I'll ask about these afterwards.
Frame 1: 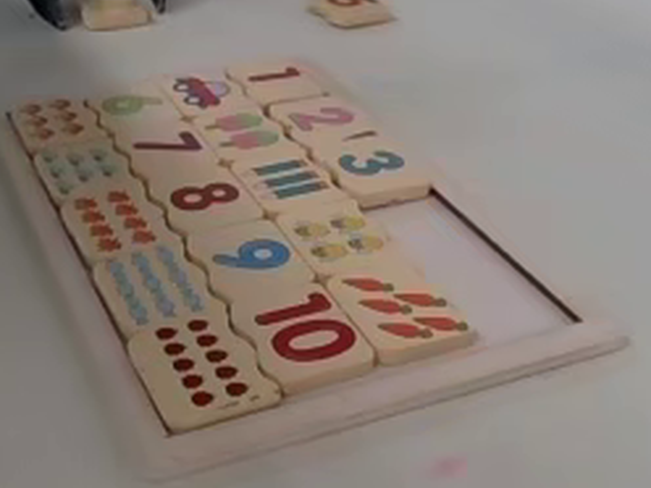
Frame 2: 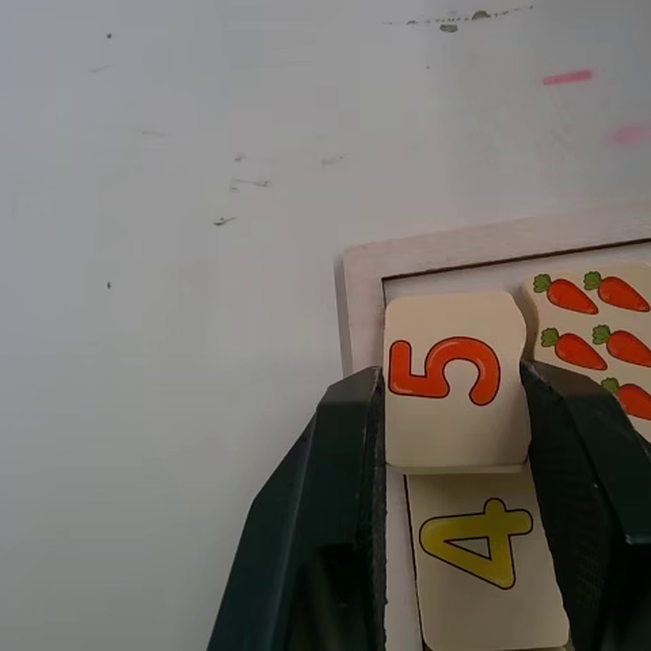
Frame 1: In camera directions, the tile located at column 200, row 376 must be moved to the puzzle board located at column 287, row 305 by 23 mm to the right, 18 mm up and 22 mm forward.
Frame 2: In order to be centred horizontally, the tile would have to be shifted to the left.
